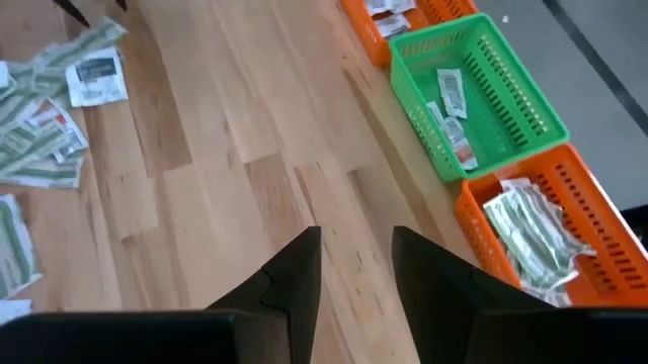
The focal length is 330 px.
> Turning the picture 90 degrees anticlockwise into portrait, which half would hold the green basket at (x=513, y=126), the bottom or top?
Top
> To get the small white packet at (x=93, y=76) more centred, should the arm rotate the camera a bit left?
Yes
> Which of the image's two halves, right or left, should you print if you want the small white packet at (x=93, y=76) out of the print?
Right
